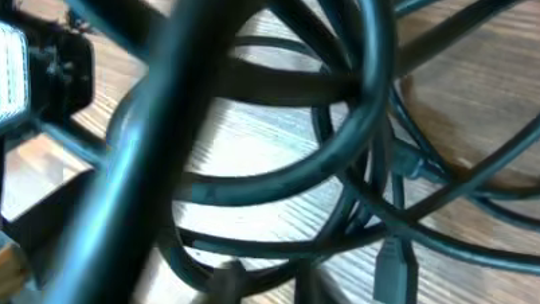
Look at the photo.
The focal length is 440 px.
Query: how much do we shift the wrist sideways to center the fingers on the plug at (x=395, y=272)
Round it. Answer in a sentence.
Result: To be in line with the plug at (x=395, y=272), the fingertips should slide 5 cm right.
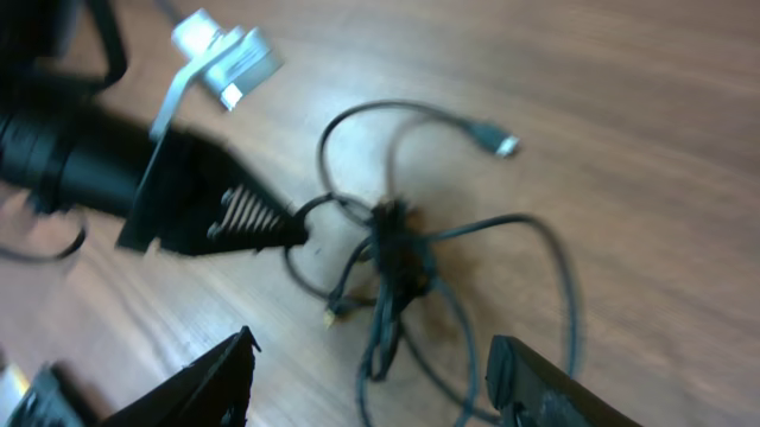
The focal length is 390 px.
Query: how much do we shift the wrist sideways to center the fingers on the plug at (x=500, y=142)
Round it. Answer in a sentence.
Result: To be in line with the plug at (x=500, y=142), the fingertips should slide 10 cm right.
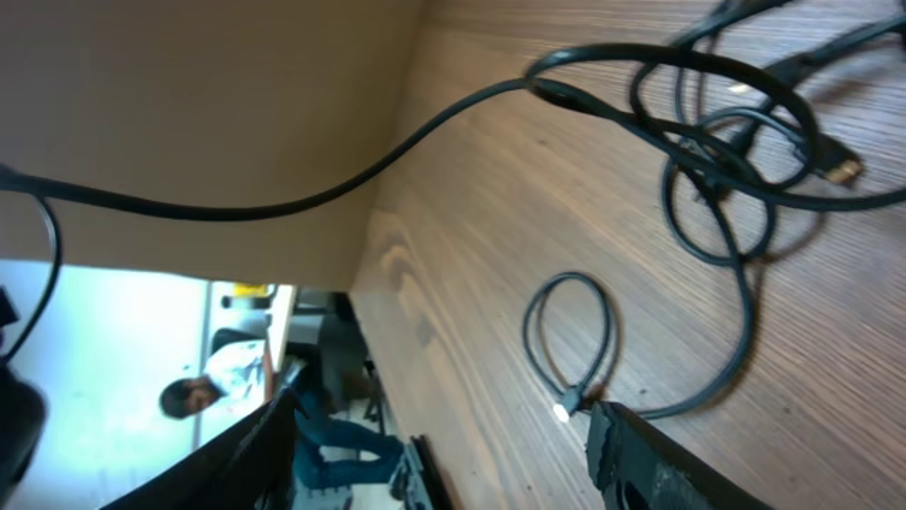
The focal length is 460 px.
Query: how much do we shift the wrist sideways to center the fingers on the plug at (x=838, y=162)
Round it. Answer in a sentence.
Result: To be in line with the plug at (x=838, y=162), the fingertips should slide 19 cm right.
